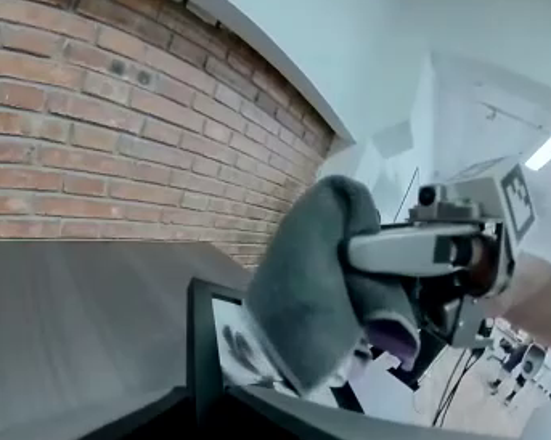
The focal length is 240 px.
Input: What's the as-the-crow-flies distance from the surface at <155, 384> to the surface at <167, 126> (centimetres)? Format: JSON
Output: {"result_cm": 64.5}
Input: Say the depth of the surface at <233, 395>. In centimetres, please. Format: JSON
Output: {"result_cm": 8.1}
Input: What's the spatial distance between the surface at <233, 395> and the surface at <432, 315> (centimetres)? Format: JSON
Output: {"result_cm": 20.3}
Input: How long would a straight line from the surface at <307, 151> to the surface at <288, 313> be (centimetres)? Format: JSON
Output: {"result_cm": 123.4}
Input: Can you tell me whether the surface at <167, 126> or the surface at <155, 384> is closer to the camera? Format: JSON
Output: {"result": "surface at <155, 384>"}
Input: Given the surface at <288, 313> and the surface at <432, 315>, return the one farther from the camera. Format: JSON
Output: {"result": "surface at <432, 315>"}
